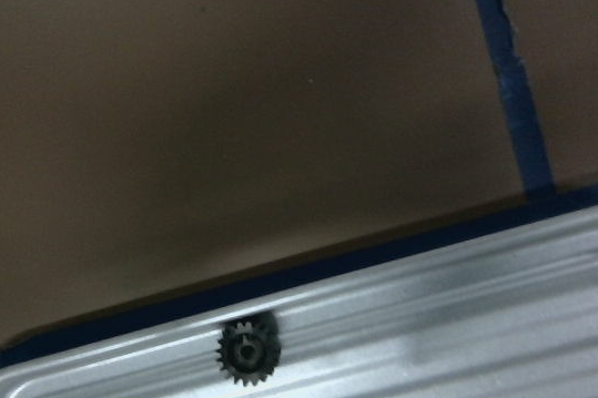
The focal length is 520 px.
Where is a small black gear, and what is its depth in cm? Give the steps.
Location: (251, 348)
Edge pixels: (218, 353), (280, 353)
Apparent span = 280 - 218 = 62 px
Real span ~ 2.1 cm
Distance = focal length * real span / apparent span = 520 * 2.1 / 62 = 17.6 cm
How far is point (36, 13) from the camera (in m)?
0.184
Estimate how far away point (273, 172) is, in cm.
18.1
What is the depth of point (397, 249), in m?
0.179
